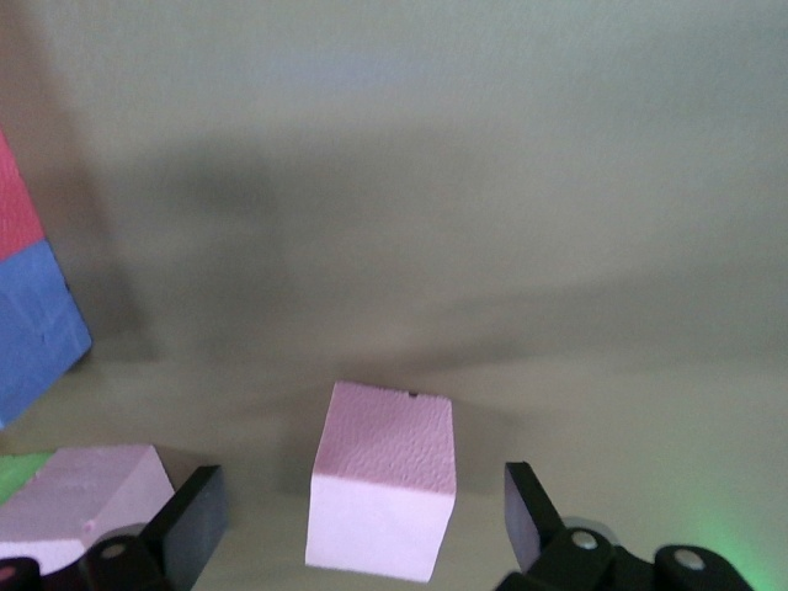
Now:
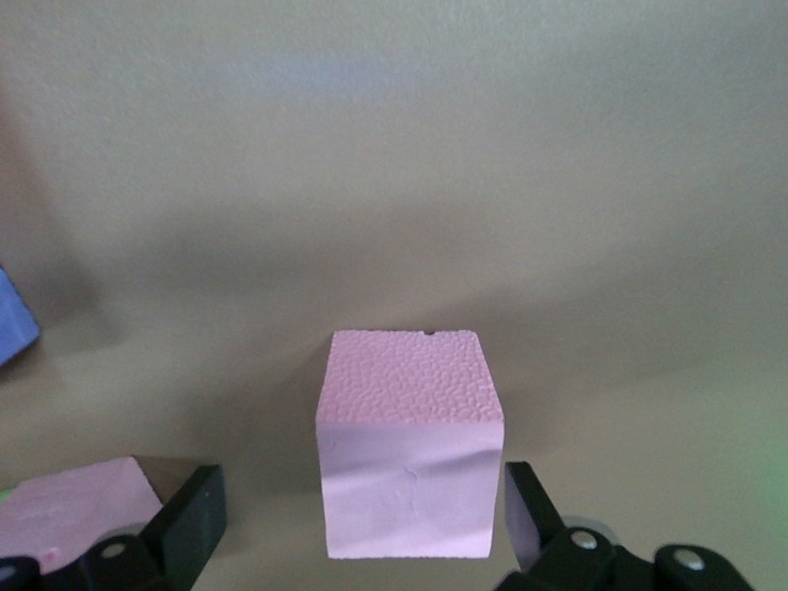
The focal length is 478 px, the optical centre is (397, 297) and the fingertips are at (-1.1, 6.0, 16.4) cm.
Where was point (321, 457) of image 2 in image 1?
[313, 499]
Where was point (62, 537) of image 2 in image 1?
[96, 512]
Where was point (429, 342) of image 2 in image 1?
[410, 406]
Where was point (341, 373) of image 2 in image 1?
[336, 428]
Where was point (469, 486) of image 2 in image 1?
[422, 535]
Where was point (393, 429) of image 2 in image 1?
[370, 488]
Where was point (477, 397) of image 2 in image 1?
[439, 469]
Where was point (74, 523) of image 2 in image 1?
[105, 500]
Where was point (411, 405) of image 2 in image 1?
[387, 469]
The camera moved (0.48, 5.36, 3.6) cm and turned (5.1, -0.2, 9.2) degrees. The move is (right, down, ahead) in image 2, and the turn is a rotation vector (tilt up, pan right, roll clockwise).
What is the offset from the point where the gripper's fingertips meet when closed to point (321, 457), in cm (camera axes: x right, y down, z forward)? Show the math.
Same point in image 1: (313, 499)
Lens distortion: small
Corrected for the turn = (313, 499) rotated by (-5.1, 0.2, -9.2) degrees = (349, 562)
Shift in y = 562 - 457 = 105 px
Pixels from centre = 562 - 297 = 265 px
Depth = (focal length * move down - pixels from centre * move ahead) / shift = (478 * 5.36 - 265 * 3.6) / 105 = (2562.08 - 954) / 105 = 1608.08 / 105 = 15.3 cm
Right of the camera = (x - centre x) * depth / focal length = (321 - 397) * 15.3 / 478 = -2.4 cm
Down from the camera = (y - centre y) * depth / focal length = (457 - 297) * 15.3 / 478 = 5.1 cm
Offset = (right, down, depth) - fingertips = (-2.4, 5.1, 15.3) - (-1.1, 6.0, 16.4) = (-1.3, -0.9, -1.1) cm
Between the fingers? yes
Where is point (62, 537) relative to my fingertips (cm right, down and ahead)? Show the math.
Same point in image 1: (96, 512)
Lens distortion: small
Corrected for the turn = (96, 512) rotated by (-5.1, 0.2, -9.2) degrees = (127, 613)
Shift in y = 613 - 537 = 76 px
Pixels from centre = 613 - 297 = 316 px
Depth = (focal length * move down - pixels from centre * move ahead) / shift = (478 * 5.36 - 316 * 3.6) / 76 = (2562.08 - 1137.6) / 76 = 1424.48 / 76 = 18.7 cm
Right of the camera: about -13.3 cm
Down from the camera: about 9.5 cm
Offset = (right, down, depth) - fingertips = (-13.3, 9.5, 18.7) - (-1.1, 6.0, 16.4) = (-12.2, 3.5, 2.3) cm
Between the fingers? no
